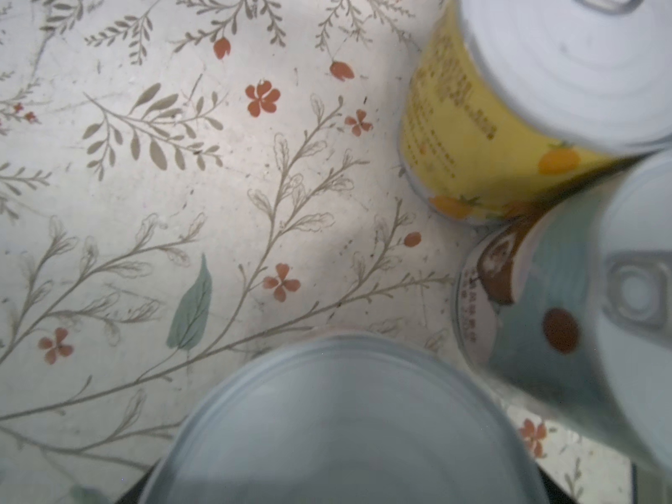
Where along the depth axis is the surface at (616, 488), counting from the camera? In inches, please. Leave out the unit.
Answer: 4.2
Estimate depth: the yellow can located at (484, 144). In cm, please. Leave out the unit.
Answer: 7.7
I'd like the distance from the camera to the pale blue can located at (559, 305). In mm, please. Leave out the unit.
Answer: 64
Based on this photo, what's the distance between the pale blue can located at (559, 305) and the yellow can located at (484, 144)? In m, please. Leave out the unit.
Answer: 0.043
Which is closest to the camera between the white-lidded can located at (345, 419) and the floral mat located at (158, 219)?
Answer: white-lidded can
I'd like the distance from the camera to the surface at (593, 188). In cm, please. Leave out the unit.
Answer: 7.3
